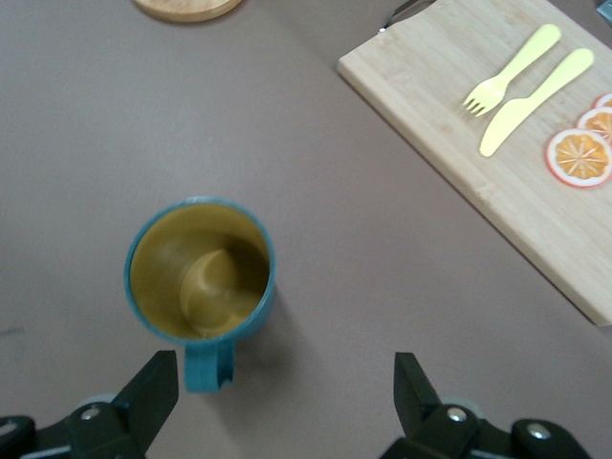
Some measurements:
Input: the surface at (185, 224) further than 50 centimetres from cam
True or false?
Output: False
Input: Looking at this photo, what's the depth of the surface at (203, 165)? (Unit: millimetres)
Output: Approximately 331 millimetres.
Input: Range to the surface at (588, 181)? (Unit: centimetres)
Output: The camera is 32.6 centimetres from the surface at (588, 181).
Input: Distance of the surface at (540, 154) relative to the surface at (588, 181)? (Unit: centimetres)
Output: approx 4.6 centimetres
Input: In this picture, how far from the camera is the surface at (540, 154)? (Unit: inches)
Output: Estimated at 13.2 inches.
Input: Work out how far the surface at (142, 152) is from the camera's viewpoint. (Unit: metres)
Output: The depth is 0.331 metres.
